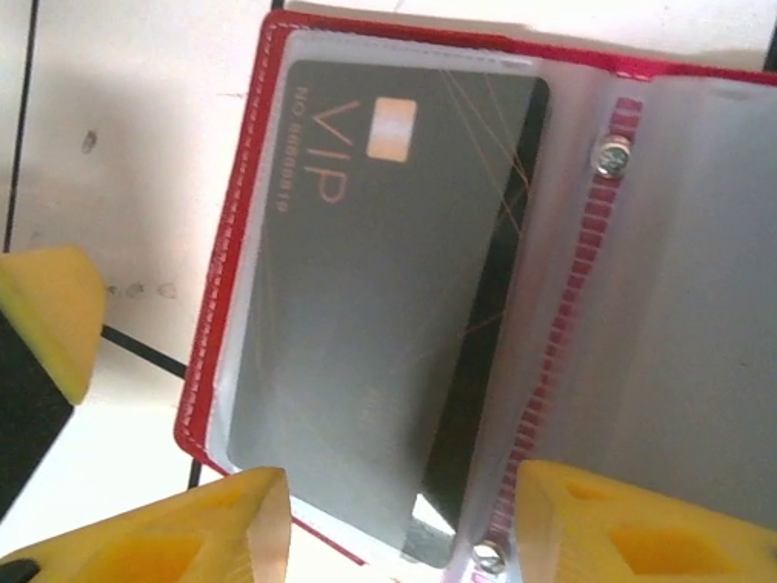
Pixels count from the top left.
(1) What tool-frame translation puts the tip on the black VIP credit card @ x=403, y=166? No need to be exact.
Solution: right 0.00 m, up 0.04 m, forward 0.03 m
